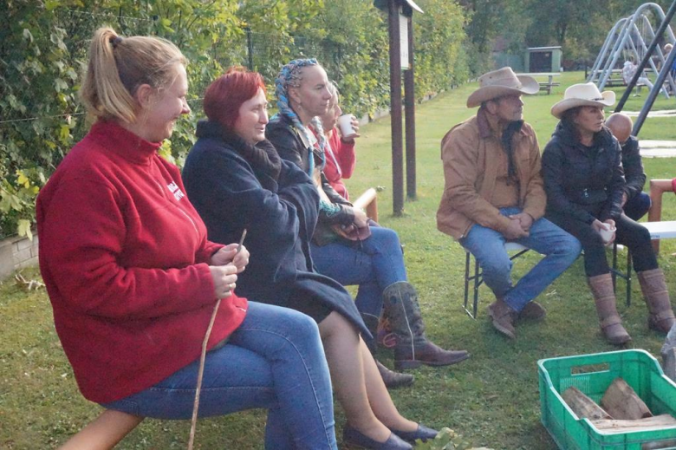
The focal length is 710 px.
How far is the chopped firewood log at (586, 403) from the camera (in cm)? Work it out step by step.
Opposite edges: (570, 386), (609, 419)
Physical size ~ 20.2 cm
Size in pixels = sqrt((609 - 570)**2 + (419 - 386)**2) = 51 px
Distance from the camera = focal length * physical size / size in pixels = 710 * 20.2 / 51 = 281.2 cm
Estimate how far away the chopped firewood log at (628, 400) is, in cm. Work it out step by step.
Opposite edges: (614, 379), (649, 417)
Physical size ~ 20.9 cm
Size in pixels = sqrt((649 - 614)**2 + (417 - 379)**2) = 52 px
Distance from the camera = focal length * physical size / size in pixels = 710 * 20.9 / 52 = 285.4 cm
